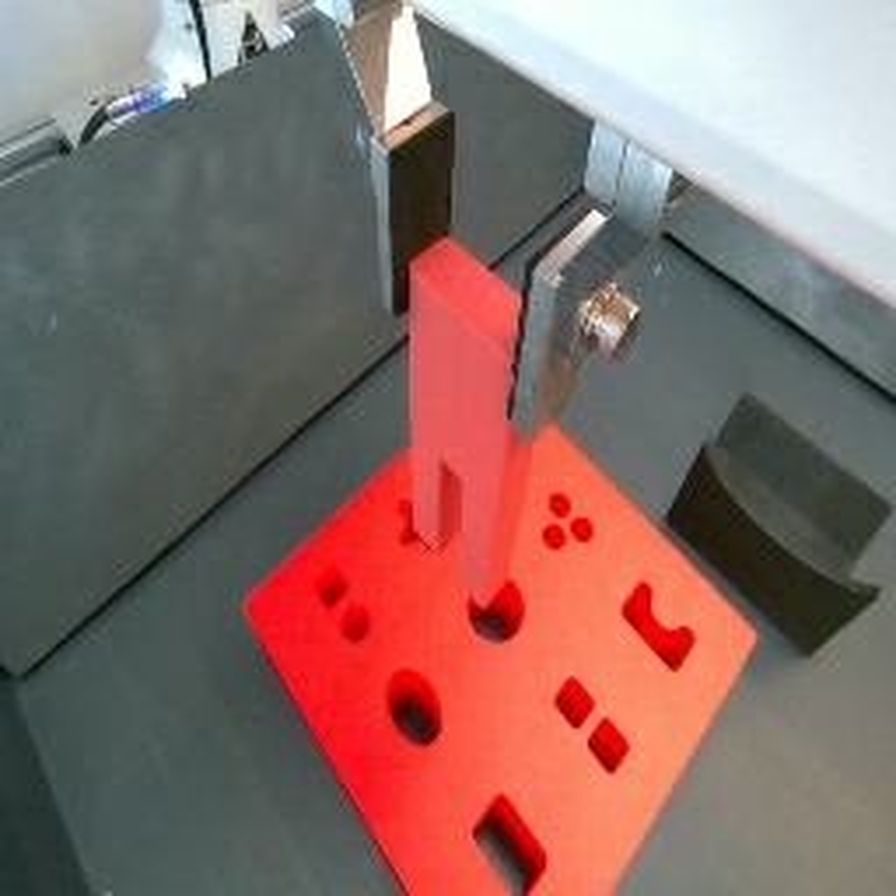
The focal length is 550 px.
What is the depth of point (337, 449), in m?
0.45
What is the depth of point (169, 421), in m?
0.40
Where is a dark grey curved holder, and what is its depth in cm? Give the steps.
Pixel: (764, 526)
Edge pixels: (731, 578), (838, 467)
Apparent size = √((838 - 731)² + (578 - 467)²) = 154 px
Real size ≈ 11.1 cm
Depth = focal length · real size / apparent size = 550 · 11.1 / 154 = 39.6 cm
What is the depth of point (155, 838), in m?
0.32
